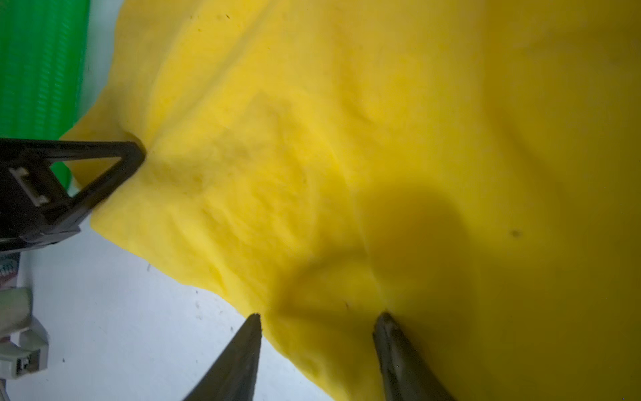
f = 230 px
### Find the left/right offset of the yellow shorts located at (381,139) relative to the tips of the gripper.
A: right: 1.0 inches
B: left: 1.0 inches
A: right: 1.0 inches

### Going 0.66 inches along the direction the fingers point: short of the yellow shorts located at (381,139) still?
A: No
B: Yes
B: Yes

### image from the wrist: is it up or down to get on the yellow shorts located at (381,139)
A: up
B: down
A: up

